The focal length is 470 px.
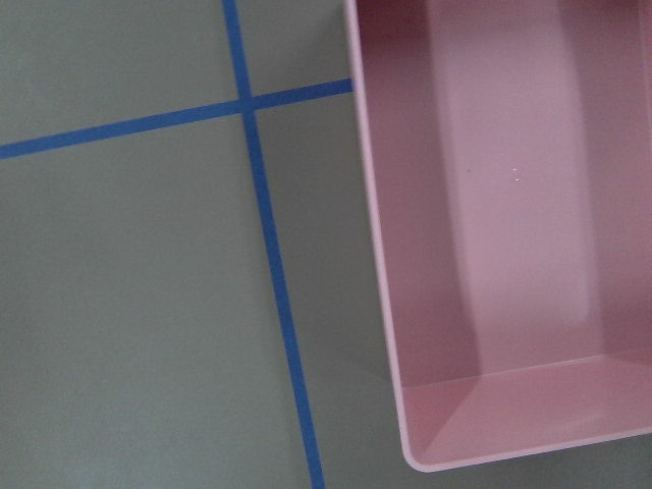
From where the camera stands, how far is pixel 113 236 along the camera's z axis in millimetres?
365

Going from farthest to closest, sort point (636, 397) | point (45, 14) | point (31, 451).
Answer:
point (31, 451), point (45, 14), point (636, 397)

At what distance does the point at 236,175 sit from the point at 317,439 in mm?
219

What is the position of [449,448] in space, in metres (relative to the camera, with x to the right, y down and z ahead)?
(0.075, 0.123, 0.289)

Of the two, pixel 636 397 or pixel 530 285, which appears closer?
pixel 636 397

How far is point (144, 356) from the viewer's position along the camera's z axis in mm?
373

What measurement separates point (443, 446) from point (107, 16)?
38.2 cm

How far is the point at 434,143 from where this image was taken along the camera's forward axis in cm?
35.9

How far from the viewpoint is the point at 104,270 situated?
0.37 meters

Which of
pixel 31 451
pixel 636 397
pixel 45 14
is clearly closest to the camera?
pixel 636 397

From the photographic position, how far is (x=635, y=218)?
1.200ft

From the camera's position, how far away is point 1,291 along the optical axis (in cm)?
36.7

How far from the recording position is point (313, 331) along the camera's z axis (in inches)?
14.69

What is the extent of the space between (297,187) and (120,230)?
0.14 metres

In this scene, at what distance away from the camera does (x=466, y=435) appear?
11.82 inches

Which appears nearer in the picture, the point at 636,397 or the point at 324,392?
the point at 636,397

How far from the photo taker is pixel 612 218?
36.5 centimetres

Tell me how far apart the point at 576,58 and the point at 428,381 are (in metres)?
0.27

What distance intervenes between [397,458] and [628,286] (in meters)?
0.23

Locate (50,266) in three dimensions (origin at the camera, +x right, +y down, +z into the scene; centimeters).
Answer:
(-21.4, 1.5, 36.6)

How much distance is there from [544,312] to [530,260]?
4.3 cm

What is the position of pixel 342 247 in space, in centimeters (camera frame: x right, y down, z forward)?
(1.3, 0.0, 36.8)
